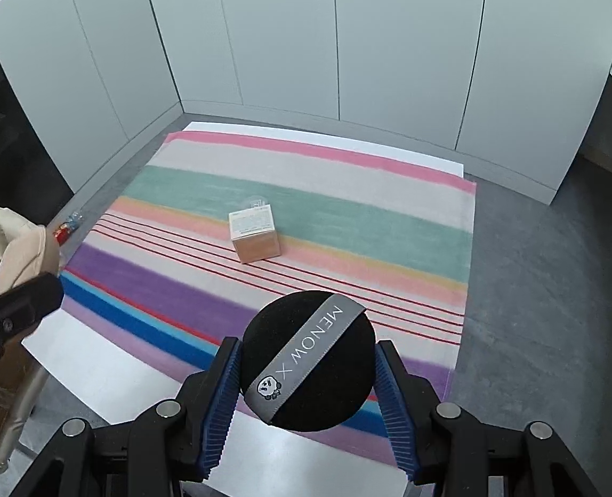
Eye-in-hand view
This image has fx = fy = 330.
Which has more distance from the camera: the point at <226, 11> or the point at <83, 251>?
The point at <226, 11> is further.
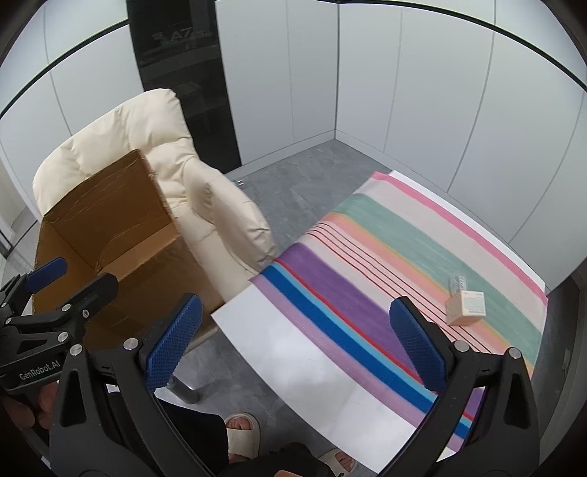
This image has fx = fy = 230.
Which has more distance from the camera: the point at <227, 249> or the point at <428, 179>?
The point at <428, 179> is further.
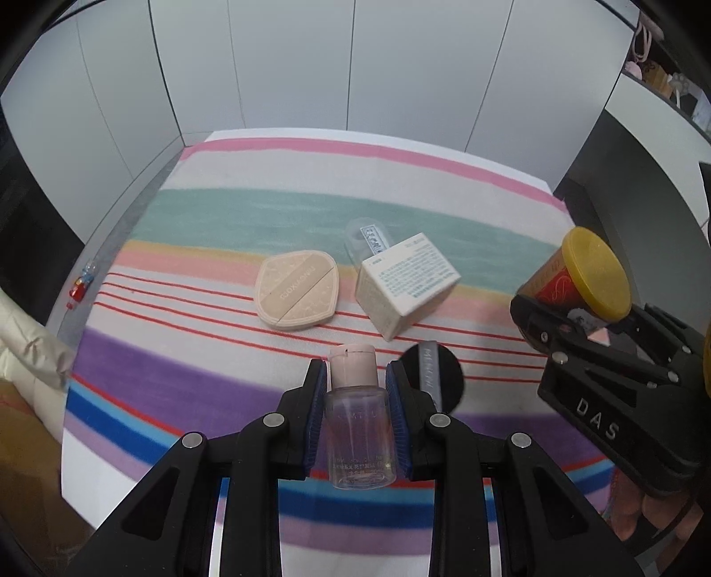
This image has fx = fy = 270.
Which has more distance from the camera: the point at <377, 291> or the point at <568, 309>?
The point at <377, 291> is further.
